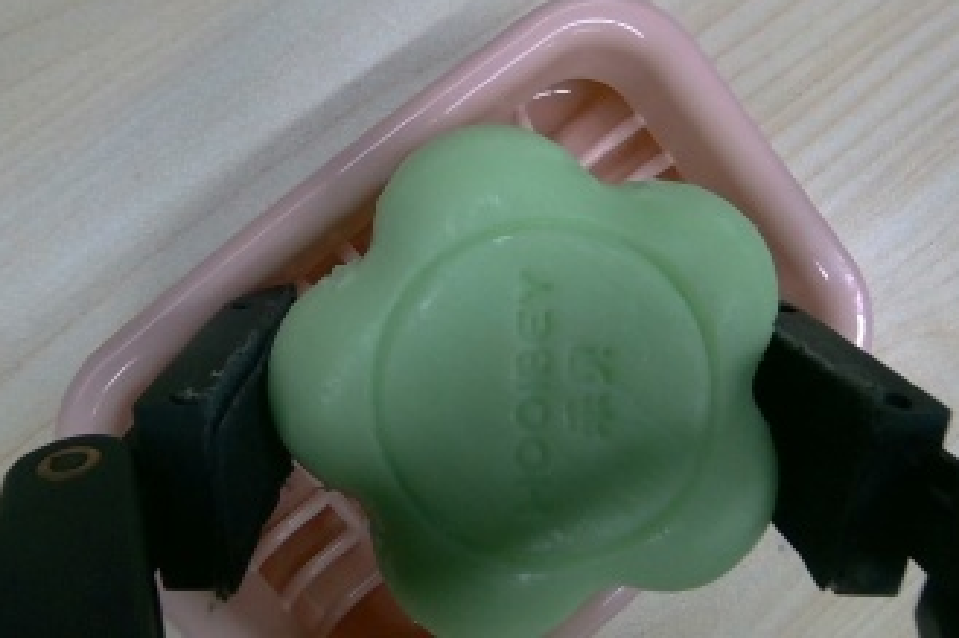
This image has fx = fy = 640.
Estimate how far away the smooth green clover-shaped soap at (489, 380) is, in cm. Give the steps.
Actual size ≈ 5.7 cm
Endpoints: (272, 380), (750, 380)
Size in pixels = 750 - 272 = 478 px
Depth = focal length · actual size / size in pixels = 640 · 5.7 / 478 = 7.6 cm
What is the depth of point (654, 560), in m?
0.075
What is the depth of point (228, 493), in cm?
6.9
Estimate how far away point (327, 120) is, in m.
0.127
